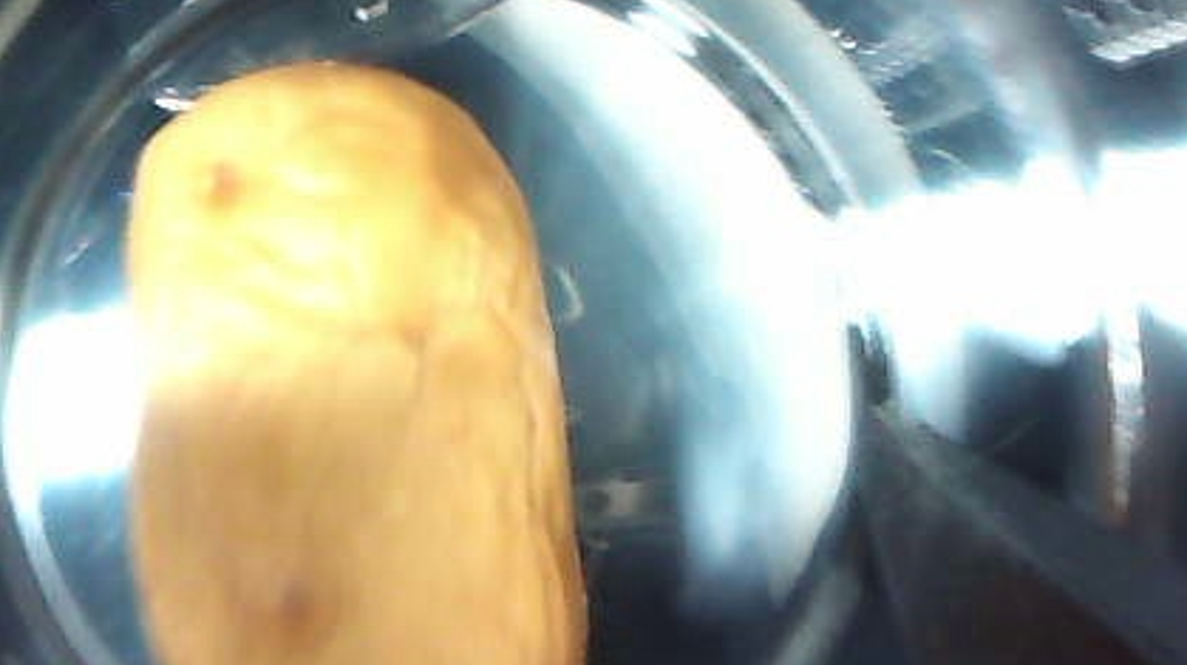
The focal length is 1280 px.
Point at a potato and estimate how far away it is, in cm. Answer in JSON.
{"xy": [358, 561], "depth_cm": 12.7}
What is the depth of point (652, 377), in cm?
18.3
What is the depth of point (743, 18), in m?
0.178
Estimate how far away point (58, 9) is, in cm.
18.1
